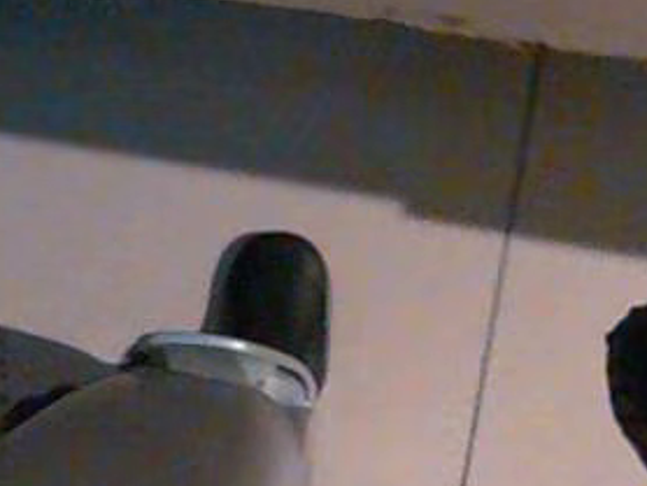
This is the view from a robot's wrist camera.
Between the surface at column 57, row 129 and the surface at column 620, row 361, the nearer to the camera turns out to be the surface at column 620, row 361.
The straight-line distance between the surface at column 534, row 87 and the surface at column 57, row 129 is 30 cm.
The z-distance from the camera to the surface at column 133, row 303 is 60 cm.
